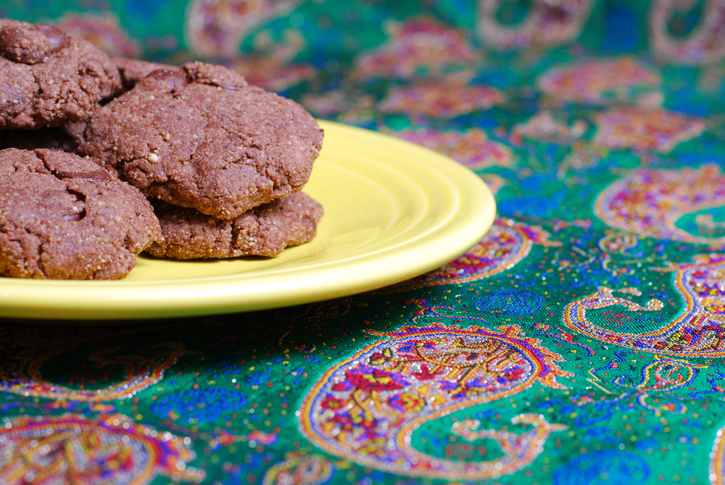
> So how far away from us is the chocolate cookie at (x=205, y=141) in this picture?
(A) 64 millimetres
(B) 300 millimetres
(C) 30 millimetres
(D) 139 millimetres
B
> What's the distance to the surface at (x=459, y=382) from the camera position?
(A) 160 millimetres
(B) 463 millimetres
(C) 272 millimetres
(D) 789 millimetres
C
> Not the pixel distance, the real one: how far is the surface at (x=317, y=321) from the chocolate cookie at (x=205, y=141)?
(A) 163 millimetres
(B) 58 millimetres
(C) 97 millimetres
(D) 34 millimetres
B
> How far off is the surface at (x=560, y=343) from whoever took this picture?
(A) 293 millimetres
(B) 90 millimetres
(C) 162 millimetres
A
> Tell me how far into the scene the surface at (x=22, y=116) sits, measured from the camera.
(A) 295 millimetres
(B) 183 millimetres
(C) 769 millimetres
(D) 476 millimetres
A
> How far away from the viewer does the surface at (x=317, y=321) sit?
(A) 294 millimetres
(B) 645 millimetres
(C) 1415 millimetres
A
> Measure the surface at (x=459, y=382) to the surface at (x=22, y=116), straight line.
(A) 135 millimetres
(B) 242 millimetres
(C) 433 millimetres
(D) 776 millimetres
A
